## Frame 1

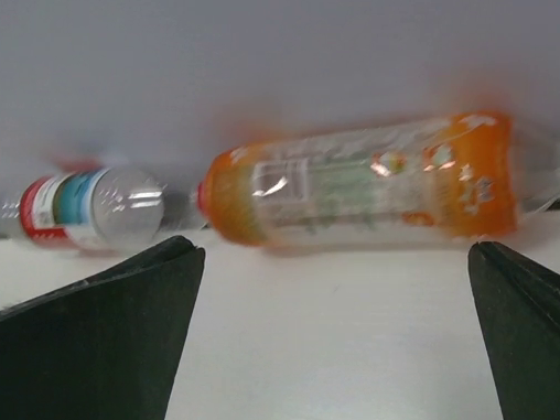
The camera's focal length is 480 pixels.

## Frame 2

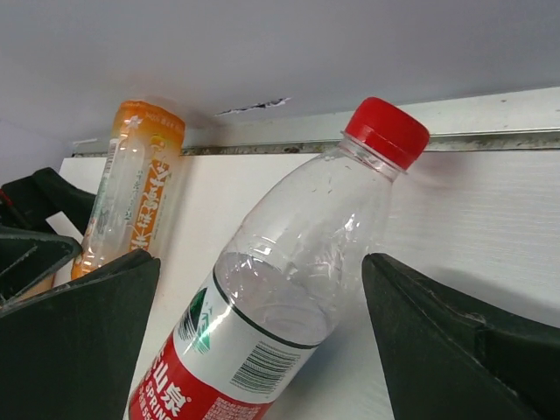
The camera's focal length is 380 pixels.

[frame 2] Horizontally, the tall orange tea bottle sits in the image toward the left.
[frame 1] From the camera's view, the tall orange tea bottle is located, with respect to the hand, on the right.
